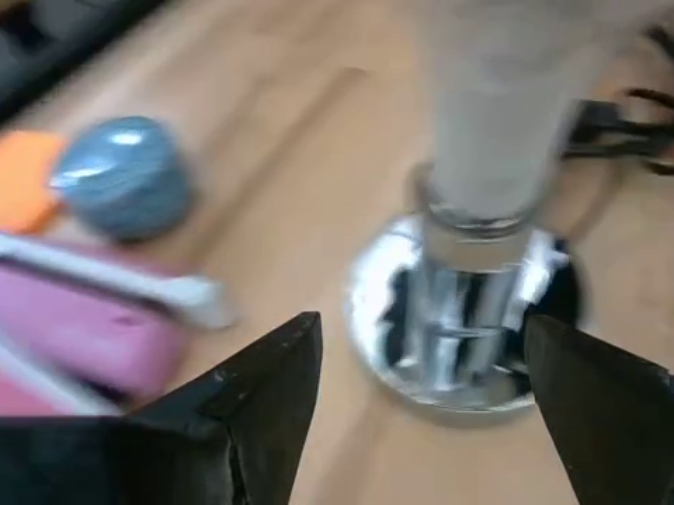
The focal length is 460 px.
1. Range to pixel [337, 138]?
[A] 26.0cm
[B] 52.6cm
A
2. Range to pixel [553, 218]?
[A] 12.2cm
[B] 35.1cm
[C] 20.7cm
C
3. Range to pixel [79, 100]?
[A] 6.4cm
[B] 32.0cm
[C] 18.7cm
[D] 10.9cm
B
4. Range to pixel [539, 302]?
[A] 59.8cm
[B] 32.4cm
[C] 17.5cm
C
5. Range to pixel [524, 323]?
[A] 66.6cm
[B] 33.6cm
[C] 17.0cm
C
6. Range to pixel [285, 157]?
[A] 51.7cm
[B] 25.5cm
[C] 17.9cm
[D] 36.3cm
B
